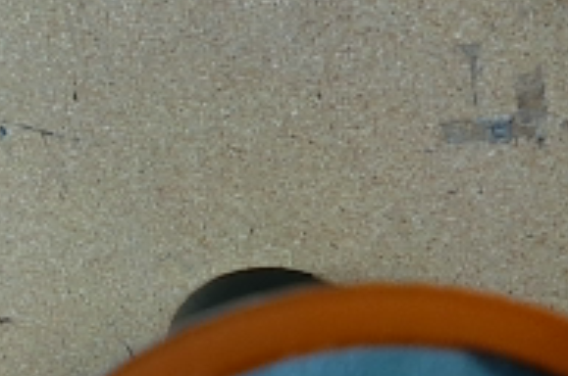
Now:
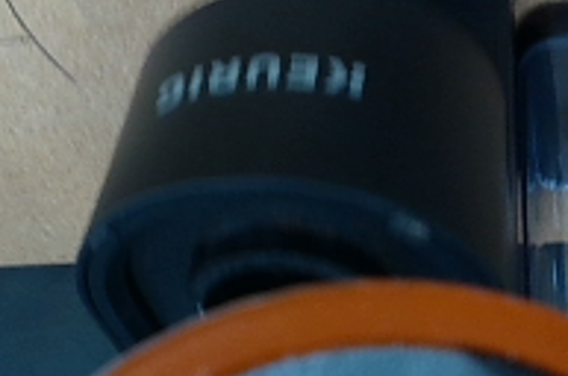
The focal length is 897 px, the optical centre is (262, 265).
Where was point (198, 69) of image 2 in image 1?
out of view
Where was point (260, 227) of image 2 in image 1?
out of view
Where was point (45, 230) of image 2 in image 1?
out of view
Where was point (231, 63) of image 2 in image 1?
out of view
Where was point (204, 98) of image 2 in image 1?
out of view
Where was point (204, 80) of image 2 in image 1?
out of view
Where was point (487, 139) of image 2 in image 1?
out of view
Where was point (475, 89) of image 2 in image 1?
out of view
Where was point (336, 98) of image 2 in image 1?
out of view
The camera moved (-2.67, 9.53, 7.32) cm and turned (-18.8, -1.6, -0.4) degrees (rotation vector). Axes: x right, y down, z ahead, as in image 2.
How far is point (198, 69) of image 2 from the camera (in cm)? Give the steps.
Same point in image 1: out of view, so can't triangulate
Depth by eye ≈ 23.7 cm
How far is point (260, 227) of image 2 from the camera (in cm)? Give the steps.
Same point in image 1: out of view, so can't triangulate
Depth by eye ≈ 23.4 cm
